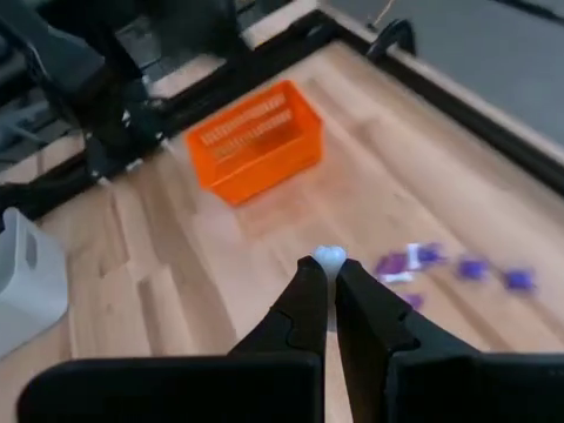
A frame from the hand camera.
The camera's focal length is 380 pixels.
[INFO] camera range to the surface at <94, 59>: 479mm
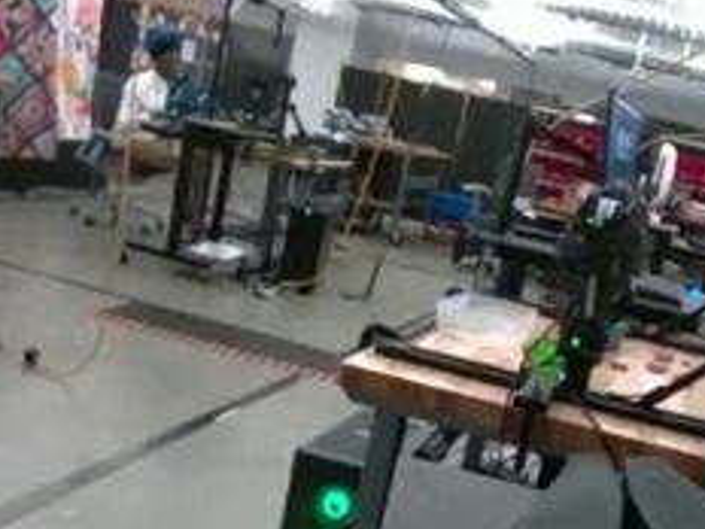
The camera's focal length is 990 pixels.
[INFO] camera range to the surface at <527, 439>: 1718mm
